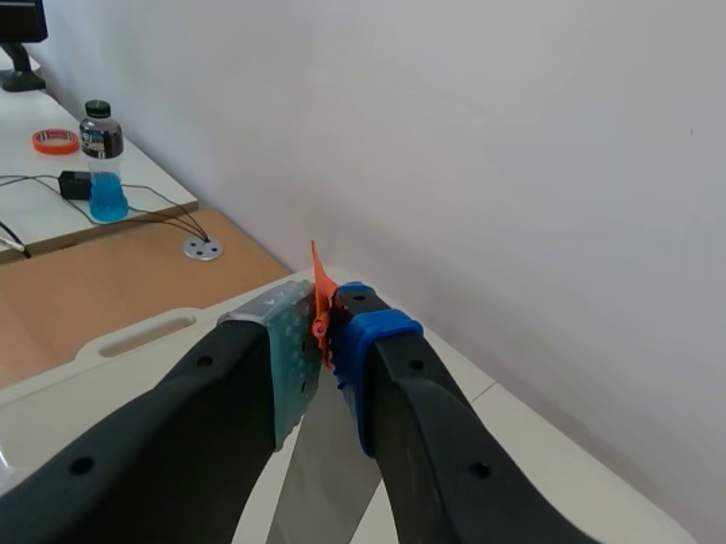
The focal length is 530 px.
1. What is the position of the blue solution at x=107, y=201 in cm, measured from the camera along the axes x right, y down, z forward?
-51.2, -16.7, 99.2
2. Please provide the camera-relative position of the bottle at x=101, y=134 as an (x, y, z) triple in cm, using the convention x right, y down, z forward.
-47.2, -26.6, 89.5
